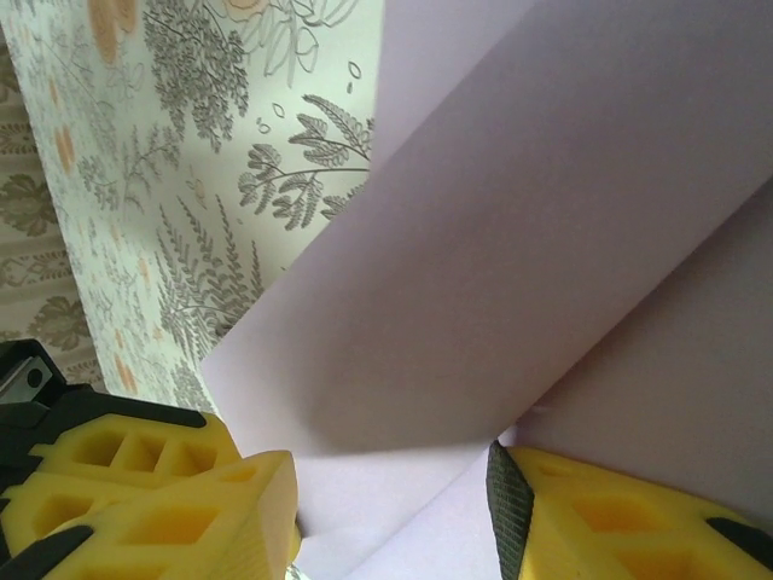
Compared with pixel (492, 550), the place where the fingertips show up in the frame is higher.
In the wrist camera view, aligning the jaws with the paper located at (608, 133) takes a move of 2.9 centimetres to the right and 6.4 centimetres up.
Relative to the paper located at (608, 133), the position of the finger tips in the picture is lower.
